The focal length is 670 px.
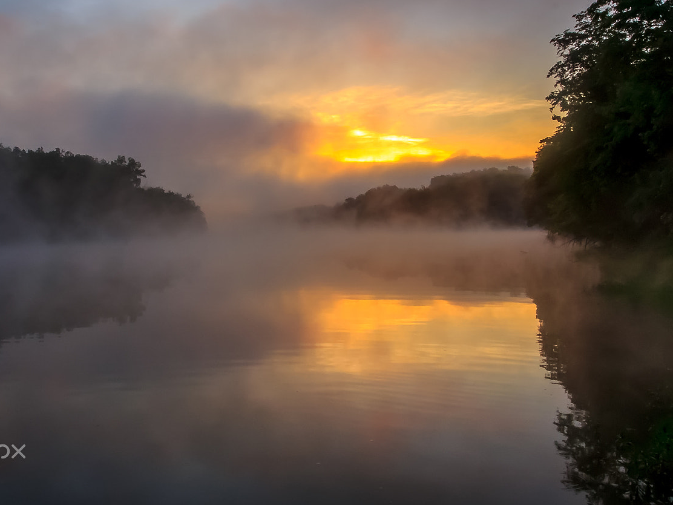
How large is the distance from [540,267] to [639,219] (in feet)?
66.0

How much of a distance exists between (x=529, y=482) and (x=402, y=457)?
71.8 inches

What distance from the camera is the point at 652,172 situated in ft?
79.4

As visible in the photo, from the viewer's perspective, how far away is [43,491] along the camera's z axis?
8.86 metres

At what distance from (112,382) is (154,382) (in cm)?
94

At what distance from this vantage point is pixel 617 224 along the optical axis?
1335 inches

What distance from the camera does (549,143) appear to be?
1757 inches

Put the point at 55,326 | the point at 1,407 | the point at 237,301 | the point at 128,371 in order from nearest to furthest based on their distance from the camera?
the point at 1,407 → the point at 128,371 → the point at 55,326 → the point at 237,301

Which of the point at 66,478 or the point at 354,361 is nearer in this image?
the point at 66,478

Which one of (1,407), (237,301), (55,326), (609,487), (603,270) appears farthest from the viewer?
(603,270)

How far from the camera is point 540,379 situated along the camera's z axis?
45.8 ft

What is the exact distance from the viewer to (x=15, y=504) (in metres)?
8.52

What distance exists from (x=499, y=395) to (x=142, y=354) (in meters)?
9.35

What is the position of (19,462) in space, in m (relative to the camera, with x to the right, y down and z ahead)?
(-4.59, 3.05, 9.90)

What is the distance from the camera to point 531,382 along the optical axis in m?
13.7

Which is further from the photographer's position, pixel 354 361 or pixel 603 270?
pixel 603 270

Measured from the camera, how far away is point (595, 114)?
102ft

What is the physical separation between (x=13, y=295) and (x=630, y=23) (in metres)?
30.7

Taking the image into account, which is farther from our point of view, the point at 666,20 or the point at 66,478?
the point at 666,20

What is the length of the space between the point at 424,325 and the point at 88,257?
64.6m

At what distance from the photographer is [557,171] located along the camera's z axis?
38.2 meters

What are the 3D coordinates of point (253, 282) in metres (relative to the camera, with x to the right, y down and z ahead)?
(-4.76, 1.72, 38.72)

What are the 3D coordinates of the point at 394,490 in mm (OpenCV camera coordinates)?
(745, 3062, 8617)
